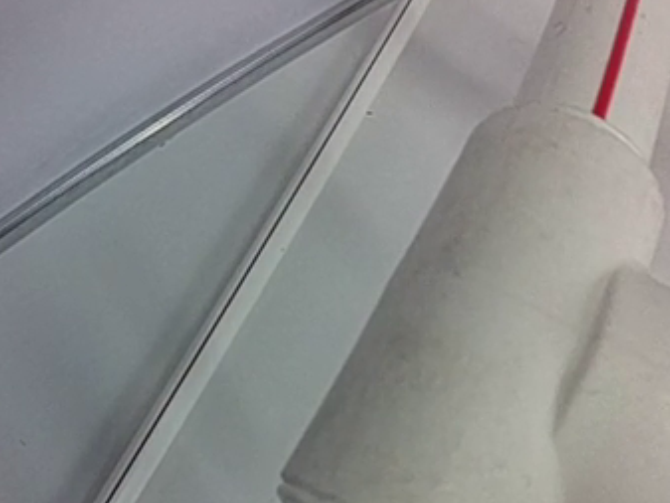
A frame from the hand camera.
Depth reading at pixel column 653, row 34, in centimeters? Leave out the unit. 10.8
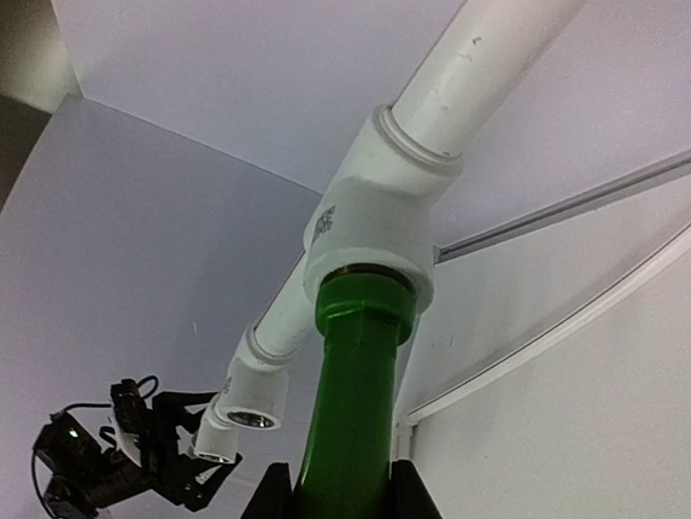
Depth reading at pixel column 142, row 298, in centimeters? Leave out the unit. 76.2
